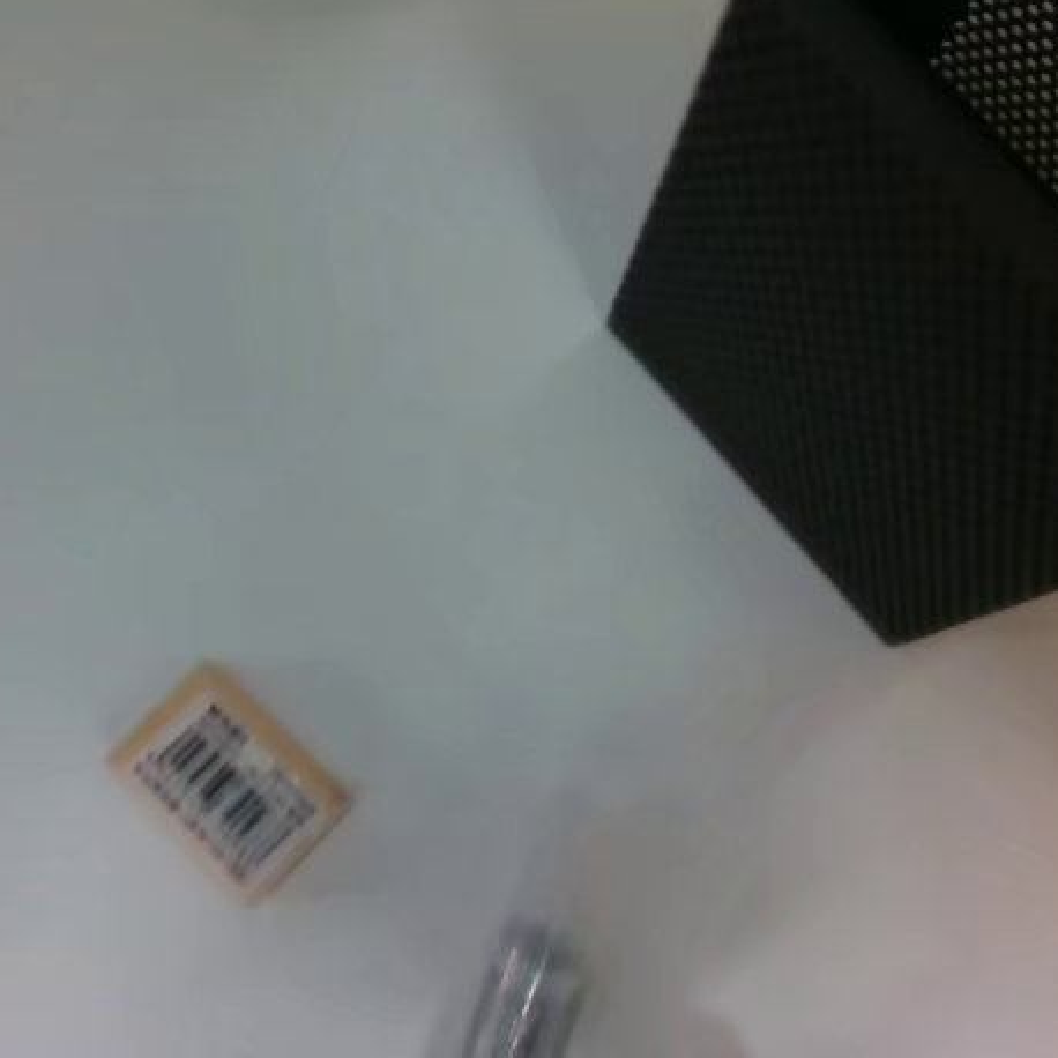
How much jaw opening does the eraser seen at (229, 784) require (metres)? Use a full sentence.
The eraser seen at (229, 784) measures 0.023 metres across.

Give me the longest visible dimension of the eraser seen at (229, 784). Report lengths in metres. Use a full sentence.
The estimated length of the eraser seen at (229, 784) is 0.032 metres.

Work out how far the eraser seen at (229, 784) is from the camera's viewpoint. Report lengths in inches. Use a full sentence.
The eraser seen at (229, 784) lies at roughly 8.4 inches from the camera.

